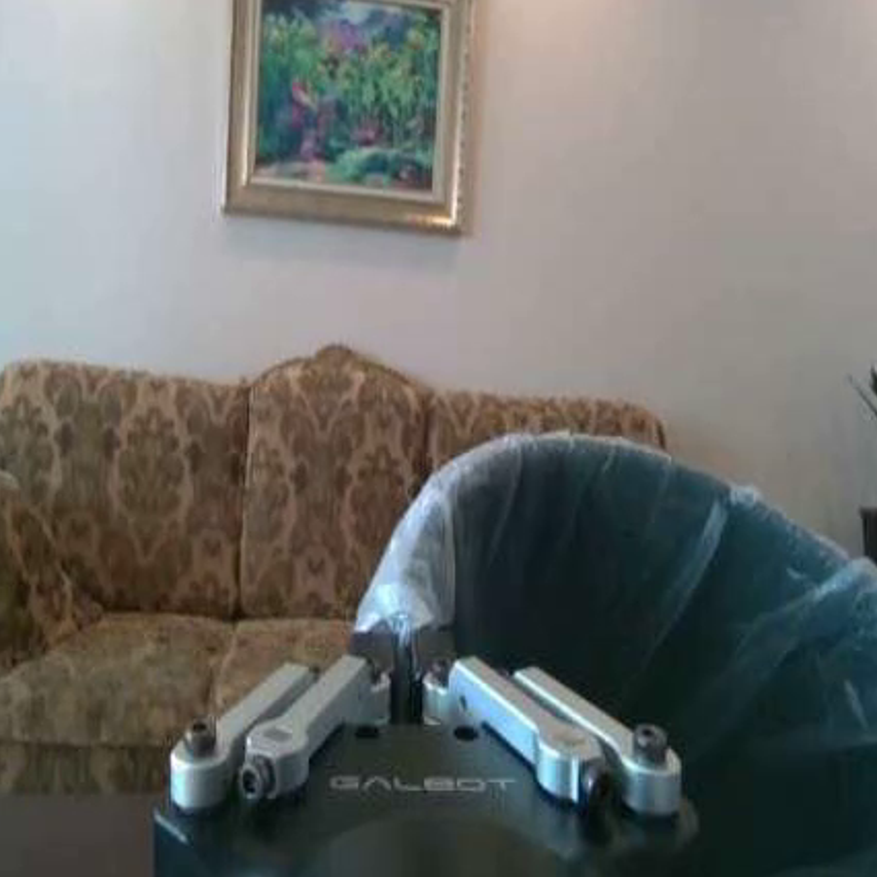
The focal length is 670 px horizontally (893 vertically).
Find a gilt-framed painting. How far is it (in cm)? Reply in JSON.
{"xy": [346, 44], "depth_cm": 222.0}
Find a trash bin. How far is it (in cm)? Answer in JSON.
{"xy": [845, 744], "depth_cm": 25.5}
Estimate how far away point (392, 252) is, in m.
2.29
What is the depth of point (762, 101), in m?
2.41
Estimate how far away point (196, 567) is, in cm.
186.7
